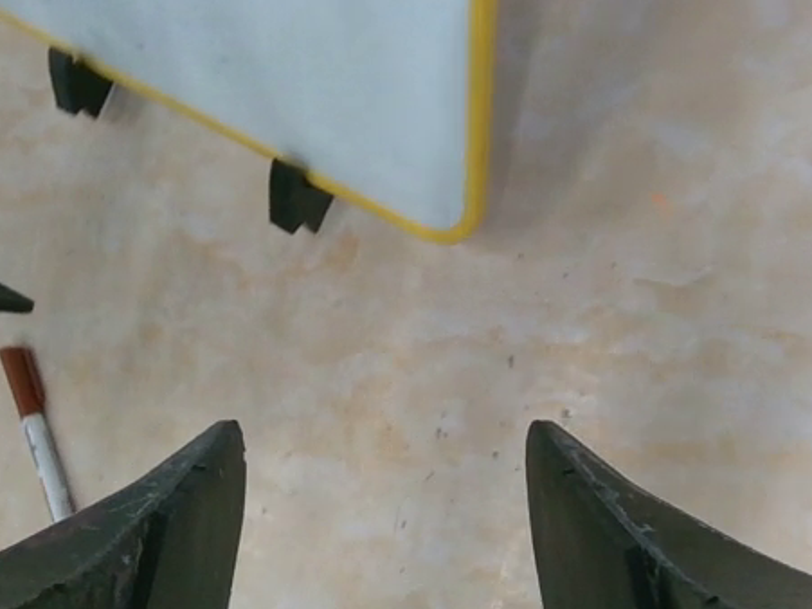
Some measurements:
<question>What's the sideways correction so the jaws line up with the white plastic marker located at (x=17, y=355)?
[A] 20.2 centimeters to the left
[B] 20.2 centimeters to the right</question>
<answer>A</answer>
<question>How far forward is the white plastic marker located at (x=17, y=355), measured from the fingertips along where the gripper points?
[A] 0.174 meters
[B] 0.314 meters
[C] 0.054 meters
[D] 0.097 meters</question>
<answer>A</answer>
